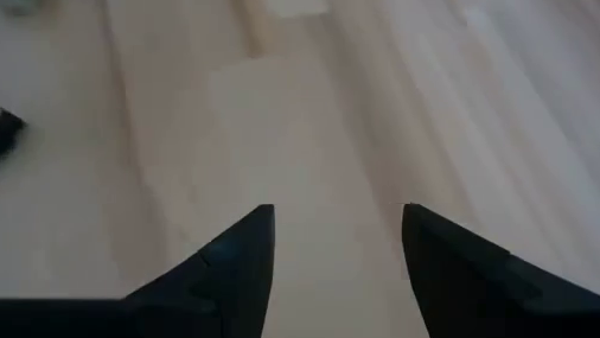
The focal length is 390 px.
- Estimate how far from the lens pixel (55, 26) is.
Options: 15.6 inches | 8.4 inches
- 8.4 inches
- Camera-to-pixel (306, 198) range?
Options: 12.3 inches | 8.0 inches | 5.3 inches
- 8.0 inches
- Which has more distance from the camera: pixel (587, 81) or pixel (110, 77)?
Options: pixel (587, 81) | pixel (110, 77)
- pixel (587, 81)
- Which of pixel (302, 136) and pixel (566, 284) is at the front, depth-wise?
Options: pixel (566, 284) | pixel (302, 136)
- pixel (566, 284)
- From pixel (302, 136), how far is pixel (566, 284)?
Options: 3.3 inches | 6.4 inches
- 6.4 inches
